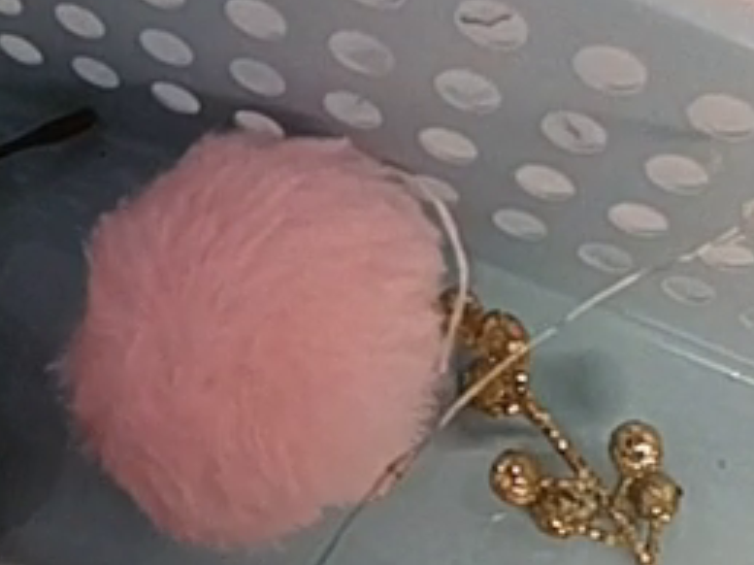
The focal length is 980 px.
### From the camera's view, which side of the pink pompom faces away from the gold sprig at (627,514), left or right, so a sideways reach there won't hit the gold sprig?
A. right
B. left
B

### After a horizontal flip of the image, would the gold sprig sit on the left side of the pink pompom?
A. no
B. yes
B

